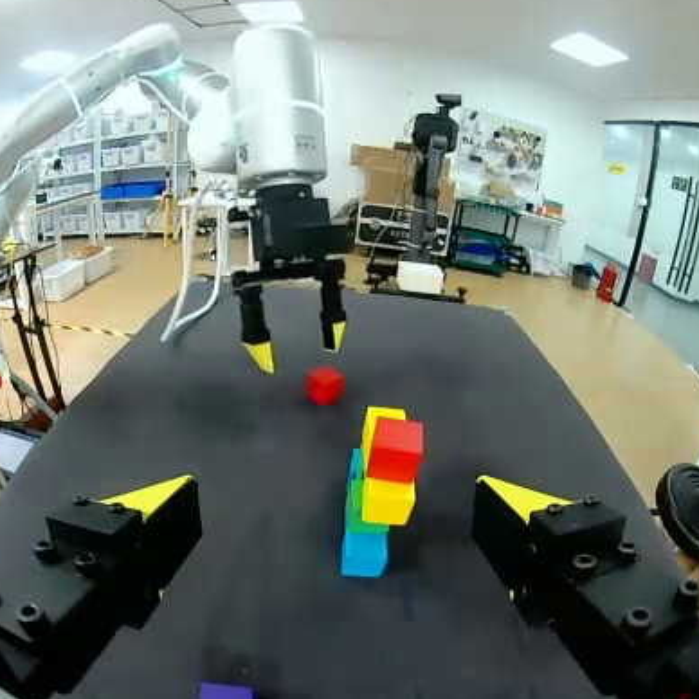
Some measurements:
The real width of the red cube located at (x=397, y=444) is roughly 3.0 centimeters.
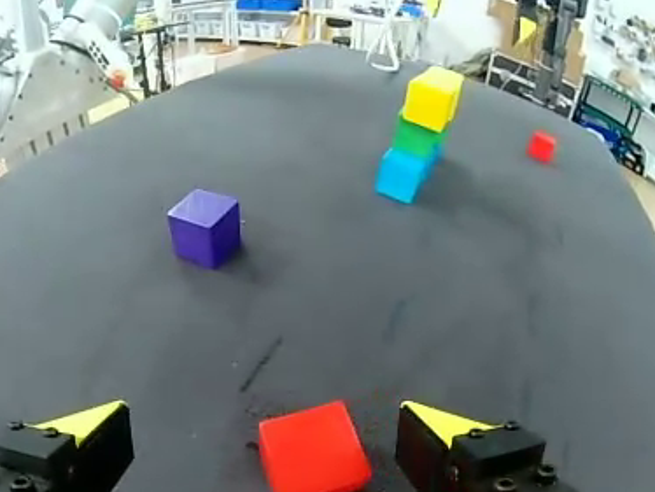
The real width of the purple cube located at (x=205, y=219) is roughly 3.8 centimeters.
